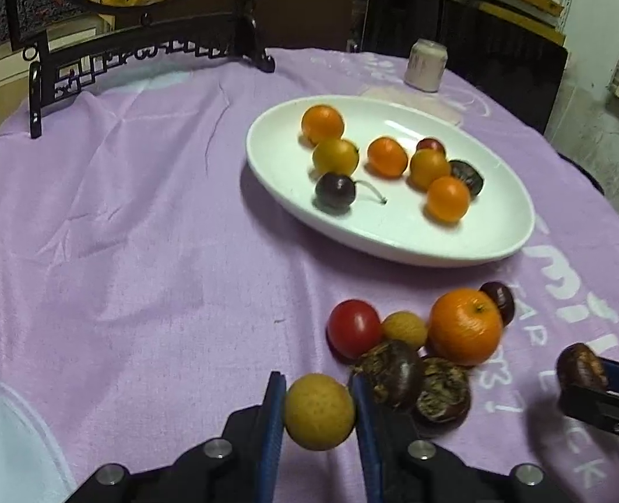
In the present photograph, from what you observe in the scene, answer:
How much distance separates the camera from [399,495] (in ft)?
0.19

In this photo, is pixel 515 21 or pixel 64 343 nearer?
pixel 64 343

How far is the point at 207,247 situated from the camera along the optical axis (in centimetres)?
23.1

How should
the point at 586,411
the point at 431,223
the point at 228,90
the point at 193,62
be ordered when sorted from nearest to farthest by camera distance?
the point at 586,411
the point at 431,223
the point at 228,90
the point at 193,62

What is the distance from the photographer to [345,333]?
17.7 centimetres

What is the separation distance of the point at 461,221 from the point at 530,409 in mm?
164

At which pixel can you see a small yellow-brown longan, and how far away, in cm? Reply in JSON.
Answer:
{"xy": [318, 413], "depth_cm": 10.6}

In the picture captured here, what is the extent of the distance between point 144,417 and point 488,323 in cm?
18.6

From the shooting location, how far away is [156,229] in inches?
9.24

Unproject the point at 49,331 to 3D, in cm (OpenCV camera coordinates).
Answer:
(-15.4, 4.2, 16.6)

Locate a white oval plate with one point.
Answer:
(464, 247)

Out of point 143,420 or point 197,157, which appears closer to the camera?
point 143,420

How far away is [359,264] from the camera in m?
0.24

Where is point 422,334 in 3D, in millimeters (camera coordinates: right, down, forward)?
(62, 44, 184)

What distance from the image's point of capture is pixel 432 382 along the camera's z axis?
0.16m

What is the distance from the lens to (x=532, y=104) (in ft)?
4.30

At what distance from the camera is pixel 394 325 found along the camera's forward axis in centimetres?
18.6

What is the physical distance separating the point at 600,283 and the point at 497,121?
346mm

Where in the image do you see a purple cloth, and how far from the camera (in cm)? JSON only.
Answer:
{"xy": [113, 270], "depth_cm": 20.5}

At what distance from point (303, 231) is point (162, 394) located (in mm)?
146
